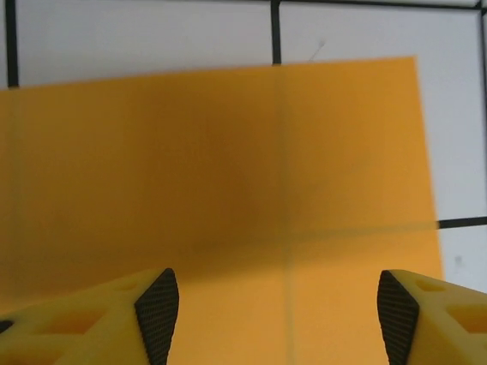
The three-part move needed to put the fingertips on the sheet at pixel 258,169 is 1 centimeter left, 1 centimeter up and 5 centimeters forward.
